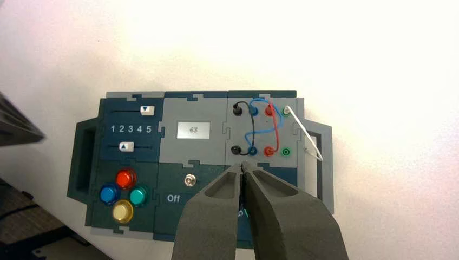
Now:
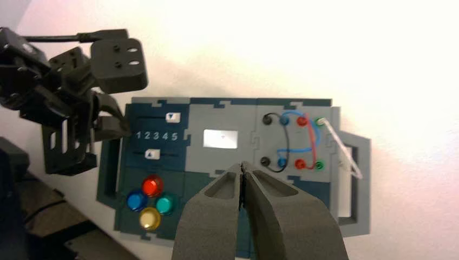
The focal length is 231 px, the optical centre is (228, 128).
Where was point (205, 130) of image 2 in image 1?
[179, 122]
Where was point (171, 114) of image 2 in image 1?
[145, 107]
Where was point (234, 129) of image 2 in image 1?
[206, 120]
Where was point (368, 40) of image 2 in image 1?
[330, 41]
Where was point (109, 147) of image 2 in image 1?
[82, 141]
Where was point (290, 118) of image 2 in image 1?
[259, 109]
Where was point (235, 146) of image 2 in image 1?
[208, 136]
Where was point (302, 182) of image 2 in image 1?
[272, 168]
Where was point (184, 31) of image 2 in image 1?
[160, 33]
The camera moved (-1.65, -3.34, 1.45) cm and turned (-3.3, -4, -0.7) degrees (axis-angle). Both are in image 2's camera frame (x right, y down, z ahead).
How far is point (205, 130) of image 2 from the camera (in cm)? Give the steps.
In image 1: (179, 122)
Lens distortion: small
With the camera's turn undone = (179, 122) rotated by (3.3, 4, 0.7) degrees = (196, 108)
Shift in y = 108 - 130 = -22 px
Pixels from centre = 108 - 128 = -20 px
Depth = (focal length * move down - pixels from centre * move ahead) / shift = (231 * (-3.34) - (-20) * 1.45) / (-22) = (-771.54 - (-29)) / (-22) = -742.54 / (-22) = 33.8 cm
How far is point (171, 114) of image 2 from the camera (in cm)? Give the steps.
In image 1: (145, 107)
Lens distortion: small
With the camera's turn undone = (145, 107) rotated by (3.3, 4, 0.7) degrees = (163, 93)
Shift in y = 93 - 114 = -21 px
Pixels from centre = 93 - 128 = -35 px
Depth = (focal length * move down - pixels from centre * move ahead) / shift = (231 * (-3.34) - (-35) * 1.45) / (-21) = (-771.54 - (-50.75)) / (-21) = -720.79 / (-21) = 34.3 cm
